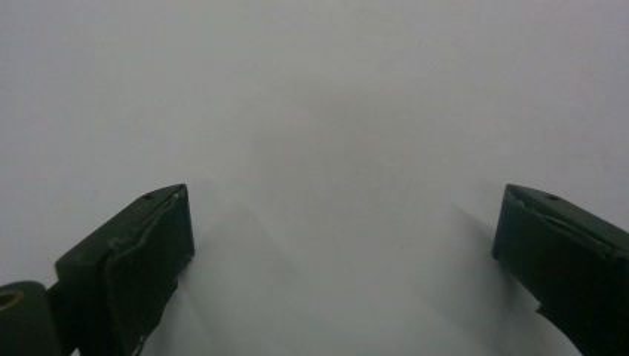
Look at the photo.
2.7 in — is the surface at (205, 45) closer than that to the camera? Yes or no?
No

Estimate the camera's range to the surface at (156, 278). Report lengths in inches. Roughly is fine. Leave out the unit.
3

quick check: the surface at (435, 239) or the surface at (295, 74) closer to cam?
surface at (435, 239)

Is the distance from the camera to the counter at (312, 111) greater than the distance to the surface at (543, 37)? Yes or no?
No

i need the depth for the surface at (143, 24)
Report lengths in inches. Roughly is fine. Leave out the unit.
6

